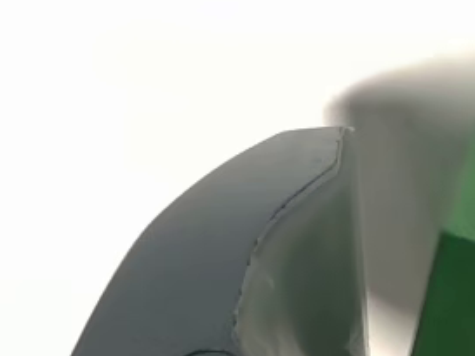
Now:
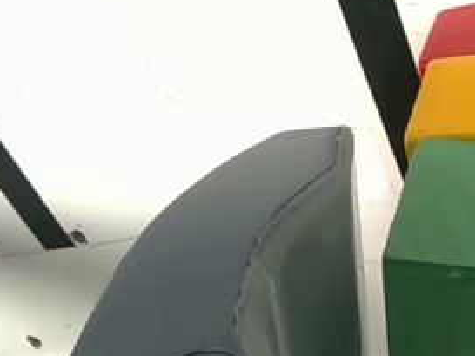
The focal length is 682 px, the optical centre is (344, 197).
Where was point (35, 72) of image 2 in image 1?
out of view
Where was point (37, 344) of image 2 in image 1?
out of view
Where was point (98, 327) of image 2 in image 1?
on the gripper
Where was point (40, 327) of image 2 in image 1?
out of view
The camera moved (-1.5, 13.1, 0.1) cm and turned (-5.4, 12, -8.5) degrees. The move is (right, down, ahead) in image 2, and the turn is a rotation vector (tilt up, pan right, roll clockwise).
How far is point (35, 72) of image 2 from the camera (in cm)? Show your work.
Same point in image 1: out of view, so can't triangulate
Depth ≈ 26.7 cm
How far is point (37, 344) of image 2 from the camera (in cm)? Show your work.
Same point in image 1: out of view, so can't triangulate
Depth ≈ 38.7 cm
